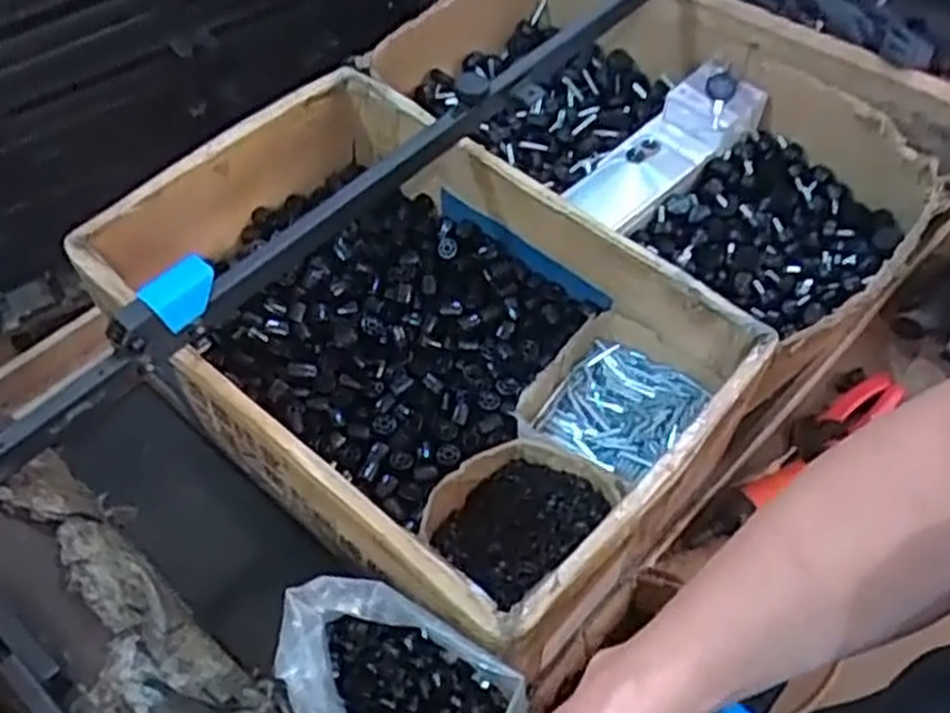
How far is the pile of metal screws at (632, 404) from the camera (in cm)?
82.8
